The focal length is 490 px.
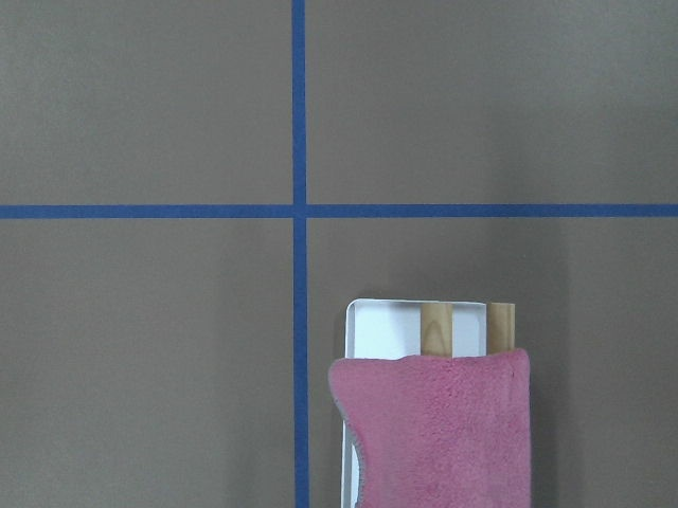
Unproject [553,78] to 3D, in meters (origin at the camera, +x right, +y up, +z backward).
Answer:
(0.167, 0.139, -0.383)

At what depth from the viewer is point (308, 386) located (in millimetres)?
360

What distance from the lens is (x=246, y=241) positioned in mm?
367

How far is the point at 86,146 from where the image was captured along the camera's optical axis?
1.211 feet

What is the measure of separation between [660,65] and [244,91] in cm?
32.7

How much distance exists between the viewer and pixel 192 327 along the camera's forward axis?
1.184 feet

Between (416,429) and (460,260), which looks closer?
(416,429)

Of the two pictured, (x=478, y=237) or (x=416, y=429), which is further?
(x=478, y=237)

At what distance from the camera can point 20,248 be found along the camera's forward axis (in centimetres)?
36.2

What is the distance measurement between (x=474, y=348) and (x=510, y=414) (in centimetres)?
12.1

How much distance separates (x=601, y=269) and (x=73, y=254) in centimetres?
39.4

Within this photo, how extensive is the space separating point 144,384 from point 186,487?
0.260 ft

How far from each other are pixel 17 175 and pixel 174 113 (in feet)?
0.409

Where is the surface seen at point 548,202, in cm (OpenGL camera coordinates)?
(15.9, 4.1, -37.5)

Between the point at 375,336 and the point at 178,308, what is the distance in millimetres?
146

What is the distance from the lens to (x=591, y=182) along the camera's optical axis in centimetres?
37.7

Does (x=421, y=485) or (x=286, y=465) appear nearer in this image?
(x=421, y=485)

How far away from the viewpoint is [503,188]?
37.5 cm

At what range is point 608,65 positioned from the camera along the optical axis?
385 mm

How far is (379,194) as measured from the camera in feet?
1.221

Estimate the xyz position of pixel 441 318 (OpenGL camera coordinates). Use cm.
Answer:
(4.7, -2.8, -22.8)
